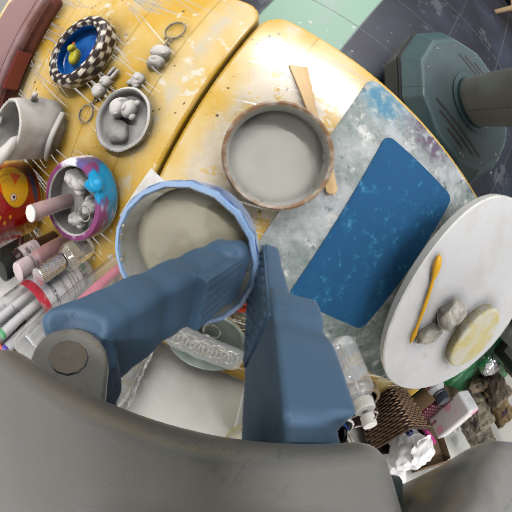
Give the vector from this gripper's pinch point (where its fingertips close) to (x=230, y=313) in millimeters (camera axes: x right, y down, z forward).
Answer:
(-13, 26, -16)

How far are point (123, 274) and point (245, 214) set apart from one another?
8.1cm

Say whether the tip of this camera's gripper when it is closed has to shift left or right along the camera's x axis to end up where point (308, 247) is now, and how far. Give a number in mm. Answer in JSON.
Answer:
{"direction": "right", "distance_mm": 55}

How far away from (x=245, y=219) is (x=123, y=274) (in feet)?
0.27

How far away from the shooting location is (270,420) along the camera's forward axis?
46 millimetres

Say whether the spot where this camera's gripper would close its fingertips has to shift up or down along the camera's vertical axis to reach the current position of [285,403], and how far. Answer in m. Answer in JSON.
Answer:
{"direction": "down", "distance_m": 0.026}

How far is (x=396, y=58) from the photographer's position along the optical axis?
412 mm

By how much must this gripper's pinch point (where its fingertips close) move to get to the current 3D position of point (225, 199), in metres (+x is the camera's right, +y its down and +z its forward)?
(-0.013, -0.033, -0.038)

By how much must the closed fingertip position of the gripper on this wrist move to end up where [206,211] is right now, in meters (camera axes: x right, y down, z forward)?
(-0.027, -0.032, -0.014)

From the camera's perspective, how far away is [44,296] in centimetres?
16.7

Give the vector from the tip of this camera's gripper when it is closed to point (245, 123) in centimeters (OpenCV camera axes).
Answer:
(-0.7, -11.2, 2.3)

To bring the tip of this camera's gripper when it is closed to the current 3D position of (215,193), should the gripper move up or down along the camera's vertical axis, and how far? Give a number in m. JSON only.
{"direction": "up", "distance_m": 0.035}

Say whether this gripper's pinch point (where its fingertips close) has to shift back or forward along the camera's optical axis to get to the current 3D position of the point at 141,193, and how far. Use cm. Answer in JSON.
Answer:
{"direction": "back", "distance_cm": 3.8}

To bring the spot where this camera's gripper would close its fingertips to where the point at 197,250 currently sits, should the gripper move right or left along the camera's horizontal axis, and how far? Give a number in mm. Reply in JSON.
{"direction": "left", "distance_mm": 25}

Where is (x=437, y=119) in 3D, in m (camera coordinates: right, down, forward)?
(0.494, -0.371, 0.423)

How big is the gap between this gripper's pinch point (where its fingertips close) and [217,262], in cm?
4.6

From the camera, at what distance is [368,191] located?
0.686ft

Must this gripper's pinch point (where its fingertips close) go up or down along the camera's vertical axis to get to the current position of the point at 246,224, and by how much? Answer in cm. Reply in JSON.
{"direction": "up", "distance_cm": 2.1}

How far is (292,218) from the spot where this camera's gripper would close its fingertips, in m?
0.10

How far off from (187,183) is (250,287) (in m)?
0.06
